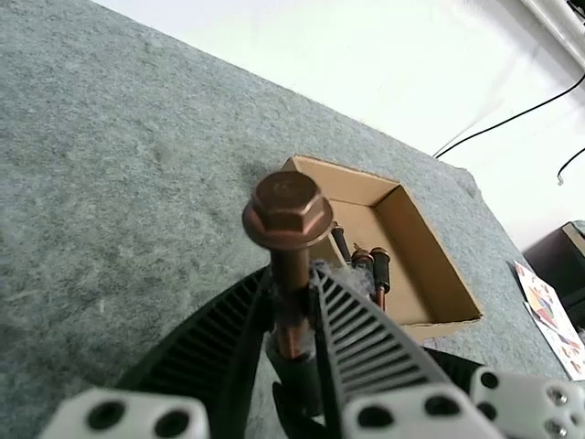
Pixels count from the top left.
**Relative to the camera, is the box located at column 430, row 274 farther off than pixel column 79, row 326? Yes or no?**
Yes

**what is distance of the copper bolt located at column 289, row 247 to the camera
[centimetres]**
10.2cm

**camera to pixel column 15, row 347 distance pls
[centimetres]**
16.2cm

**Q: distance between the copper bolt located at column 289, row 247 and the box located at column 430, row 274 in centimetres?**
30.1cm

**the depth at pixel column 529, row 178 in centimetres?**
95.9cm

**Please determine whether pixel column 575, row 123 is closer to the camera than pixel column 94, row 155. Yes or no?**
No

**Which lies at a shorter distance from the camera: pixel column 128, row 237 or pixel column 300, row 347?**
Pixel column 300, row 347

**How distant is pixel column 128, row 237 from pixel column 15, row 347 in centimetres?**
7.6cm

